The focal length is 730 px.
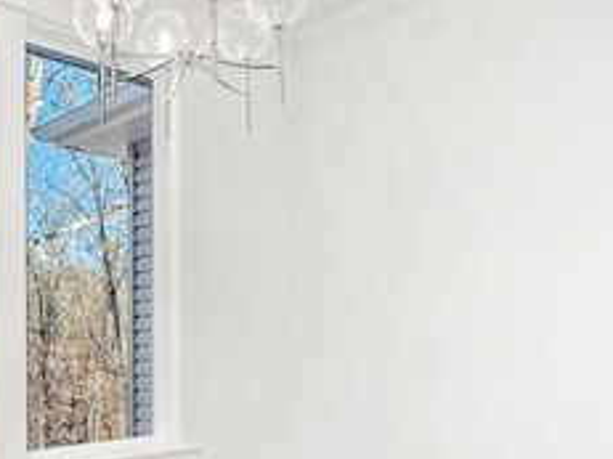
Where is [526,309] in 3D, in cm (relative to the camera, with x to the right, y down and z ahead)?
(92, 37, 324)

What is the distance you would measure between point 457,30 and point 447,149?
1.74ft

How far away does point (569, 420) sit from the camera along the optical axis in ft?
10.0

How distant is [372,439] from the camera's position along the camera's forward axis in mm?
3647

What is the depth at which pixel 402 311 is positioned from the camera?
363 centimetres

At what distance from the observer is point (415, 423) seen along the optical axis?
3.51 meters

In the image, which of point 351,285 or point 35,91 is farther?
point 351,285

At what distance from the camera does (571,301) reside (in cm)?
313

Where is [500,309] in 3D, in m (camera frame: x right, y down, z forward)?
(0.83, 0.37, 3.32)

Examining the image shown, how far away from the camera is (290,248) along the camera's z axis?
409 cm

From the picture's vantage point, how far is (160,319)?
344 cm

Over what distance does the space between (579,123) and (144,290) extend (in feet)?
6.59

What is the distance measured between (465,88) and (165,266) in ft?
5.20

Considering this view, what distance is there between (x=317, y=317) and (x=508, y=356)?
108cm

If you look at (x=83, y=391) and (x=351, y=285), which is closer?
(x=83, y=391)

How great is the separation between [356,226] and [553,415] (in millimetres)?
1330

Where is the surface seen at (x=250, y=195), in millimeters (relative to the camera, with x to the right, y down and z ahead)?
(-310, -156, 3898)

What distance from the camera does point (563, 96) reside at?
3.25 metres

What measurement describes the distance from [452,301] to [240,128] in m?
1.39

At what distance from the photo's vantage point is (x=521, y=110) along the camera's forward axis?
3366mm
